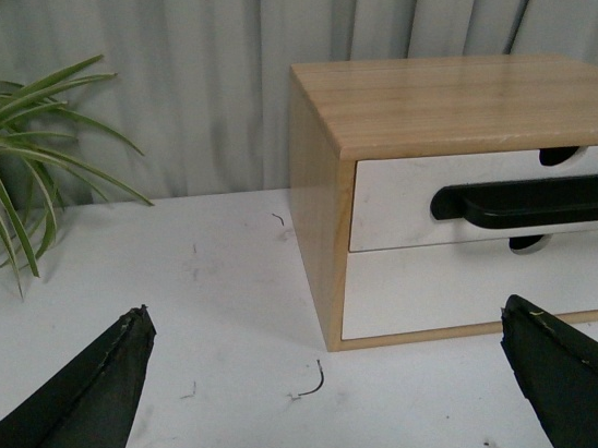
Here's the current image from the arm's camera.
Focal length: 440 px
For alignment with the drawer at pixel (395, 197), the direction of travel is right.
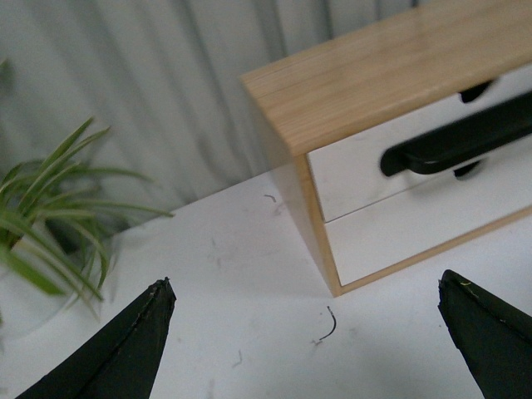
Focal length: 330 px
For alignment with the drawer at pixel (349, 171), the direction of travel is right.
